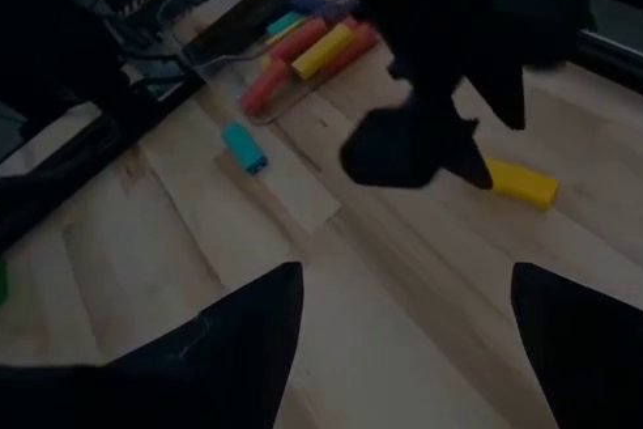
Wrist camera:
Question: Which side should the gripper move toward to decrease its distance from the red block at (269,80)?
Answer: Left

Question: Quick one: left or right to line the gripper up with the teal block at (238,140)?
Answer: Left

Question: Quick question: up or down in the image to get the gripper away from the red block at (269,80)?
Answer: Down

